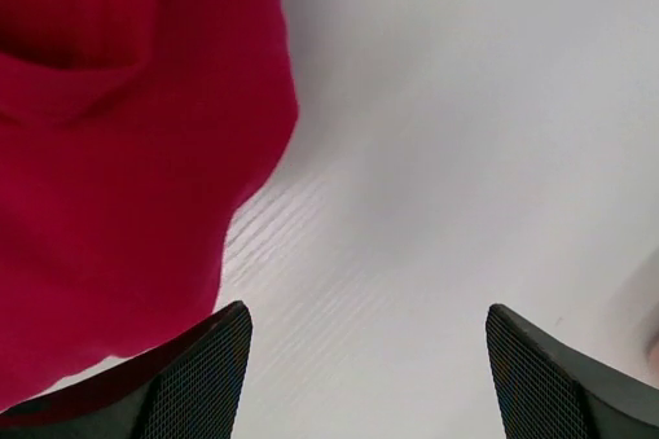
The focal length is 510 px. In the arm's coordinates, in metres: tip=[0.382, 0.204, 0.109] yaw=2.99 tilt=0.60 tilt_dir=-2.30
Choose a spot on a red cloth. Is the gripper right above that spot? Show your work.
Red cloth: pixel (127, 99)
Spot straight below the gripper: (298, 213)
Error right in the picture ≈ -0.060 m
Error up in the picture ≈ 0.054 m
Picture right, in the arm's axes = (cos(yaw), sin(yaw)) = (cos(2.99), sin(2.99)) = (-0.989, 0.151)
Picture up, in the arm's axes = (-sin(yaw), cos(yaw)) = (-0.151, -0.989)
Move = error right * picture right + error up * picture up = -0.060 * (-0.989, 0.151) + 0.054 * (-0.151, -0.989) = (0.051, -0.062) m
Target = tip + move = (0.382, 0.204) + (0.051, -0.062) = (0.433, 0.142) m
Length of the move = sqrt(0.051^2 + (-0.062)^2) = 0.080 m
Lined up (within 0.02 m)? 0.080 >= 0.02, so no
